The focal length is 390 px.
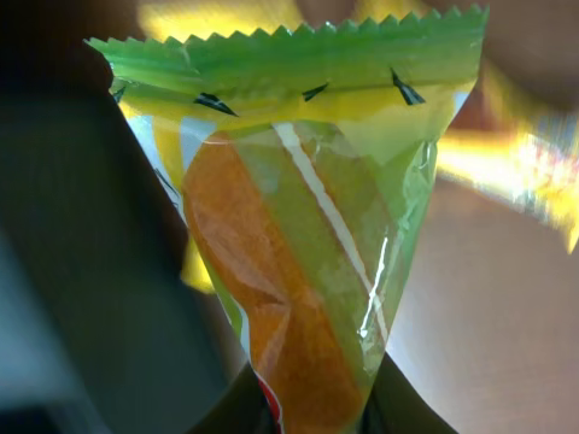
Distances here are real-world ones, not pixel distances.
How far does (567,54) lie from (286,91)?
13.2cm

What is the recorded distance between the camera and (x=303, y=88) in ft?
0.221

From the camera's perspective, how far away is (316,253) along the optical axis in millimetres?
62

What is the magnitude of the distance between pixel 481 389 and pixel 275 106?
190 mm

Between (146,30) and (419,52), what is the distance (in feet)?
0.402

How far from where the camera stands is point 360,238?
0.063 meters

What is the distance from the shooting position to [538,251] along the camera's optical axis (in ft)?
0.536

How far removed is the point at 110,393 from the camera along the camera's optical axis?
0.461ft

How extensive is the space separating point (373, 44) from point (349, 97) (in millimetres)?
11

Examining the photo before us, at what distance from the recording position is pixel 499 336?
17.9 centimetres

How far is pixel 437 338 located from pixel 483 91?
0.371ft

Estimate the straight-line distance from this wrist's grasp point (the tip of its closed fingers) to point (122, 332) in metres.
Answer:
0.085

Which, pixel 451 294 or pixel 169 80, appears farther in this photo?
pixel 451 294

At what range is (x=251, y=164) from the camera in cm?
6.3

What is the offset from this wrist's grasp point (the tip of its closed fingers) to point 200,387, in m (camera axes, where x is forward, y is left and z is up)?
(0.079, 0.044, -0.041)

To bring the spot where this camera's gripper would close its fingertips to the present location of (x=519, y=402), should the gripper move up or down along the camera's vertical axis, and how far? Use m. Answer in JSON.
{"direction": "down", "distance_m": 0.059}

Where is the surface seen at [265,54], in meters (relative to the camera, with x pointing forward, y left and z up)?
(0.066, 0.004, 0.028)

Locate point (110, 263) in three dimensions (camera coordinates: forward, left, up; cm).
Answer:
(14.7, 6.5, -1.7)

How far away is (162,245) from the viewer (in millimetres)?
168

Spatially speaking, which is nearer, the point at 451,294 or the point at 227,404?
the point at 227,404

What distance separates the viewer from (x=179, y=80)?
0.226 ft

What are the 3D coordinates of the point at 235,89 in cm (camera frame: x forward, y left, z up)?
(6.8, 0.9, 2.2)

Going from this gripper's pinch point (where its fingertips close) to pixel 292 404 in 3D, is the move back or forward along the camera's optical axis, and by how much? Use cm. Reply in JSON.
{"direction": "back", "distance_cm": 3.2}

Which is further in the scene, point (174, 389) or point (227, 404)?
point (174, 389)

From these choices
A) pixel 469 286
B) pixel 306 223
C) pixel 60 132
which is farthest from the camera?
pixel 469 286

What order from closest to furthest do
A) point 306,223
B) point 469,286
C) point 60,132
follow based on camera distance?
point 306,223
point 60,132
point 469,286

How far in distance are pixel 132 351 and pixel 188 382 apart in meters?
0.033
